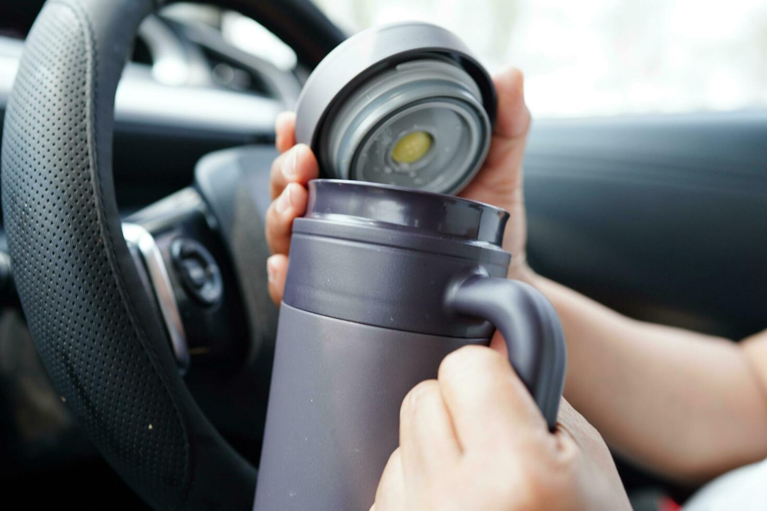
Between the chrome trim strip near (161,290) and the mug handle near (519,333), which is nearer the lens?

Comparing the mug handle near (519,333) and the chrome trim strip near (161,290), the smaller distance from the camera belongs to the mug handle.

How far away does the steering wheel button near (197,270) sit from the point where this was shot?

The depth of the steering wheel button near (197,270) is 49.3 centimeters.

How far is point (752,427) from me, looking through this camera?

The distance between the lens and point (752,427) is 60.6 centimeters.

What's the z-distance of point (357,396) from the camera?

Relative to the camera, point (357,396) sits at a depth of 33.2 centimeters.

